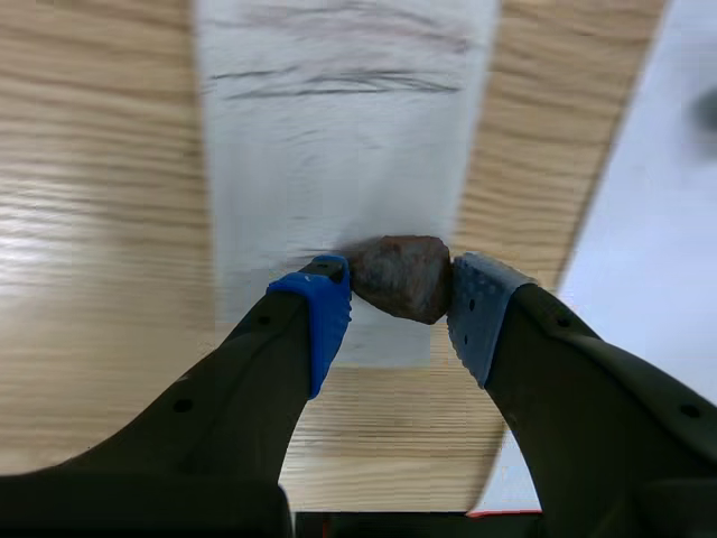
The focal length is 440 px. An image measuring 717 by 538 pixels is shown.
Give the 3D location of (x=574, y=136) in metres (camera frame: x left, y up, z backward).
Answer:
(-0.057, 0.038, -0.117)

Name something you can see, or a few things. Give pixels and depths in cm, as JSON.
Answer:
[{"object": "reddish-brown mineral", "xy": [402, 275], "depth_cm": 13.4}, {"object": "white streak plate", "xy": [337, 157], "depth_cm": 11.0}]

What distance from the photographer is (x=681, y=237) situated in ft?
0.441

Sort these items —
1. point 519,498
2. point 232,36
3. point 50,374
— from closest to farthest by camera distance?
1. point 232,36
2. point 50,374
3. point 519,498

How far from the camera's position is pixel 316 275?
12.4 centimetres

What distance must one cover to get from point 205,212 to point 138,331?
0.155 feet

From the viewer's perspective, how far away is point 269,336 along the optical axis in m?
0.096

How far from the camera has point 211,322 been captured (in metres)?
0.138

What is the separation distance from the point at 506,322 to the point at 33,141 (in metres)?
0.128

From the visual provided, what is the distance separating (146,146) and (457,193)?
0.081 m

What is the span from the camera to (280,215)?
0.384 ft

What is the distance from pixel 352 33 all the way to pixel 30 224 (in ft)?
0.326

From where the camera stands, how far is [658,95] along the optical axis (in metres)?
0.113

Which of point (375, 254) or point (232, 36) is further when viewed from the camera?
point (375, 254)

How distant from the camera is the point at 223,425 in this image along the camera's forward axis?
74 mm

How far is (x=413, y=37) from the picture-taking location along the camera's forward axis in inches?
3.92

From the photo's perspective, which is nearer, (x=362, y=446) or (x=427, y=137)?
(x=427, y=137)

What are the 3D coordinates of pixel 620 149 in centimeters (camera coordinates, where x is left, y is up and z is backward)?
(-7.1, 3.5, -12.0)
